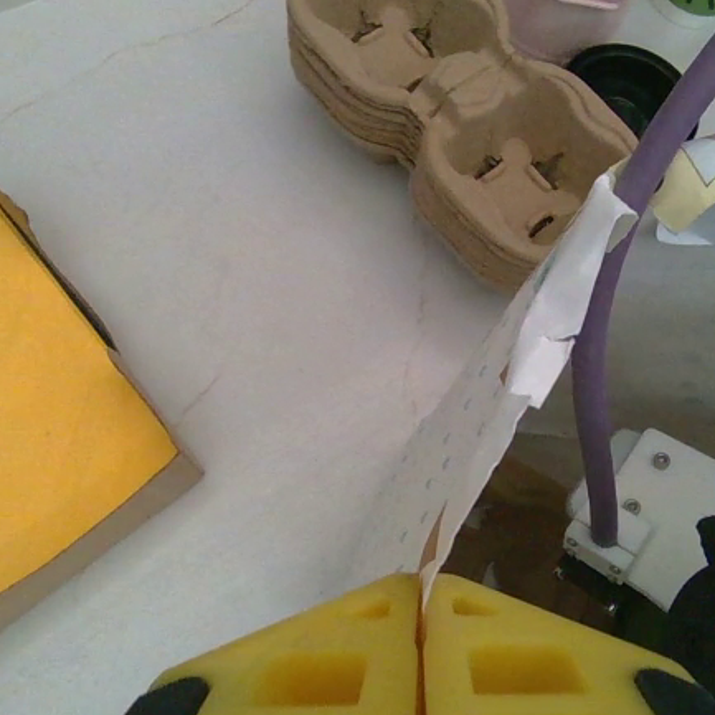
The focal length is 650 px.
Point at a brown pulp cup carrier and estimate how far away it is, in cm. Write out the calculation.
Position in the image: (502, 139)
Opposite edges: (376, 158), (506, 33)
Size in the image = sqrt((506 - 376)^2 + (158 - 33)^2) = 180 px
Physical size ≈ 9.5 cm
Depth = focal length * physical size / size in the image = 650 * 9.5 / 180 = 34.3 cm
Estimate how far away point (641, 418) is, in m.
0.234
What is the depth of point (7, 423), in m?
0.306
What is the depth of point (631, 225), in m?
0.098
